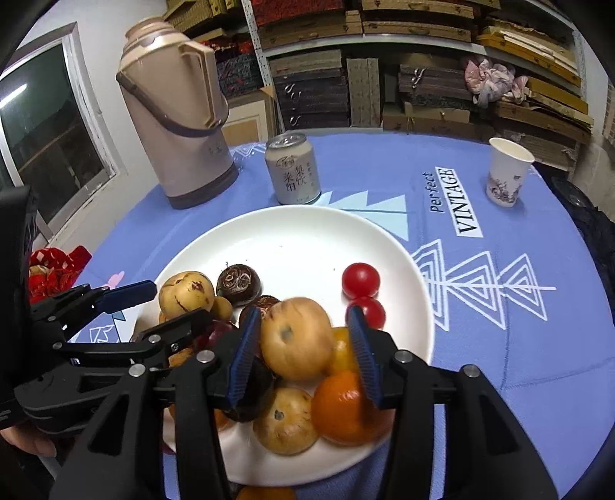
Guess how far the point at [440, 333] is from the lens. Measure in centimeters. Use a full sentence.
From where the picture was taken, the point at [440, 333] is about 16.3 cm away.
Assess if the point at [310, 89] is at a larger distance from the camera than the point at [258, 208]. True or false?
true
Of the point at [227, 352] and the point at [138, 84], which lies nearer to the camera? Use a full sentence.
For the point at [227, 352] versus the point at [138, 84], closer to the camera is the point at [227, 352].
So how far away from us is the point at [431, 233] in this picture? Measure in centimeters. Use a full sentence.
The point at [431, 233] has a depth from the camera of 24.0 cm.
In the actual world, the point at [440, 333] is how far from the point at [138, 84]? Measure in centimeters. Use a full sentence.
Between the point at [440, 333] and the point at [138, 84], the distance is 49.3 cm.
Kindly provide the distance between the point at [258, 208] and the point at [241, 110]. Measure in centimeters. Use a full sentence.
A string stretched from the point at [258, 208] to the point at [241, 110] would measure 110.2 cm.
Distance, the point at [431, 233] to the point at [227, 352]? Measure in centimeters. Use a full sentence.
From the point at [431, 233] to the point at [227, 352] it is 24.4 cm.
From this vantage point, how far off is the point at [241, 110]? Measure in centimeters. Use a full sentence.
In camera coordinates, the point at [241, 110] has a depth of 111.3 cm.
